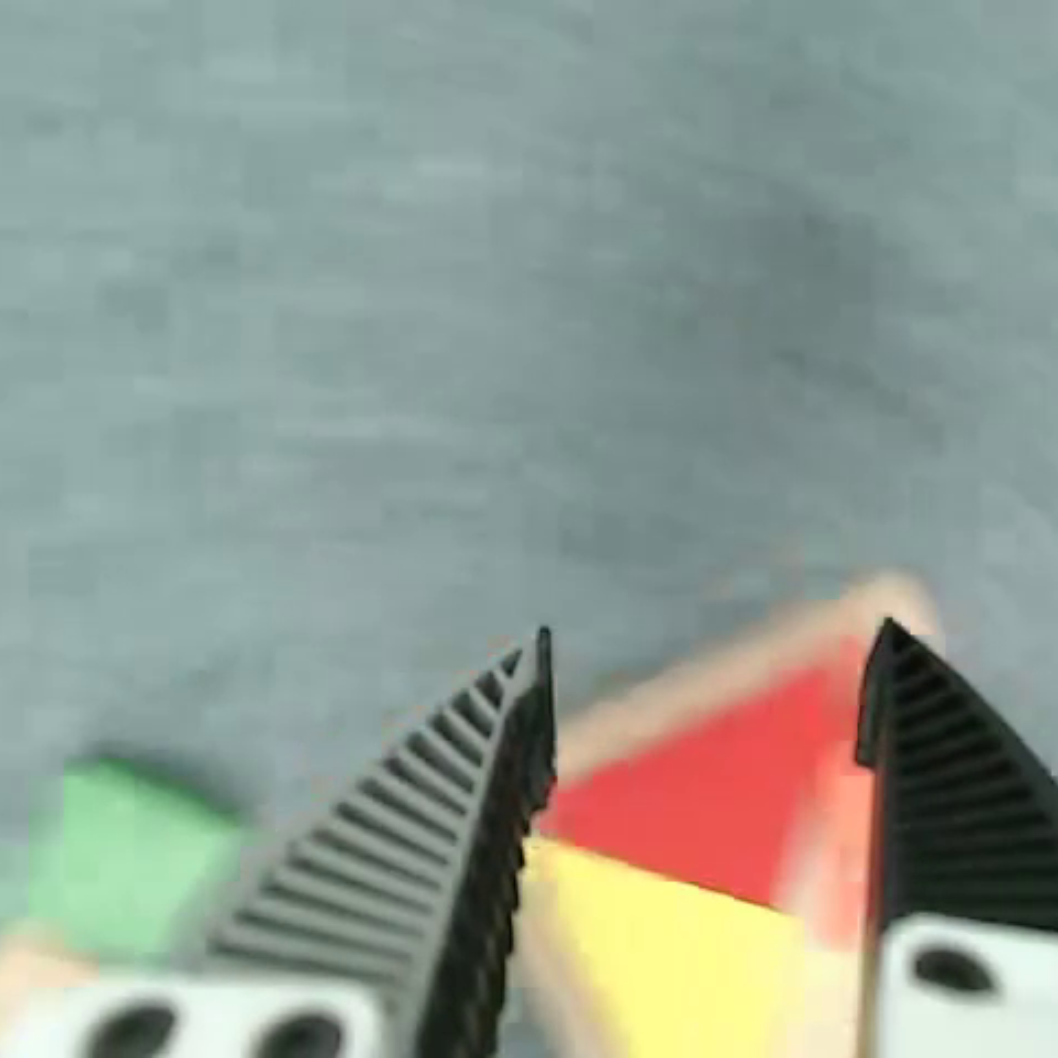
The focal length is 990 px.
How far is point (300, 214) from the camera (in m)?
0.199
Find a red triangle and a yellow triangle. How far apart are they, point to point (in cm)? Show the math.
Red triangle: at (699, 810), depth ≈ 21.5 cm
Yellow triangle: at (686, 968), depth ≈ 22.2 cm
Gap in the image plane ≈ 3.7 cm
Depth gap = 22.2 - 21.5 = 0.7 cm
Total distance = sqrt(gap in the image plane^2 + depth gap^2) = sqrt(3.7^2 + 0.7^2) = 3.8 cm
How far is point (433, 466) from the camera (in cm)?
20.7
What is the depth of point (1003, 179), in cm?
20.9
